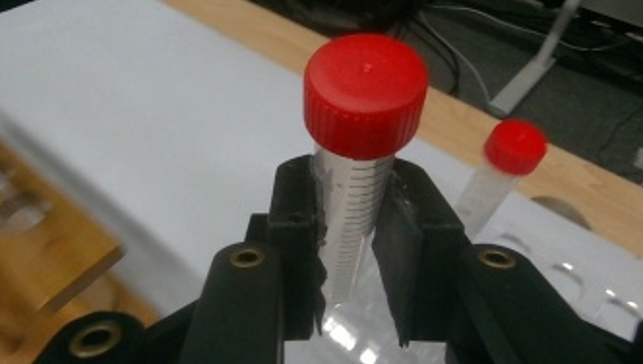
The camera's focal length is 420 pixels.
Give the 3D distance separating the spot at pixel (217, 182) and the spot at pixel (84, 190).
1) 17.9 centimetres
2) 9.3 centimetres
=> 2) 9.3 centimetres
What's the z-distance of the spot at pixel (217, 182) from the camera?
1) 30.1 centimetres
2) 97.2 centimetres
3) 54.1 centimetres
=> 1) 30.1 centimetres
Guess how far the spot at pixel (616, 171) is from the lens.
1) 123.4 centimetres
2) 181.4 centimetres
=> 1) 123.4 centimetres
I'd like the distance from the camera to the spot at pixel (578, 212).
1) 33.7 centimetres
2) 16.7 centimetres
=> 1) 33.7 centimetres
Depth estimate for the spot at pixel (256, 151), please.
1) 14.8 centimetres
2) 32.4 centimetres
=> 2) 32.4 centimetres
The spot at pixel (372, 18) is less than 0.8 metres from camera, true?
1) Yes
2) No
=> 2) No
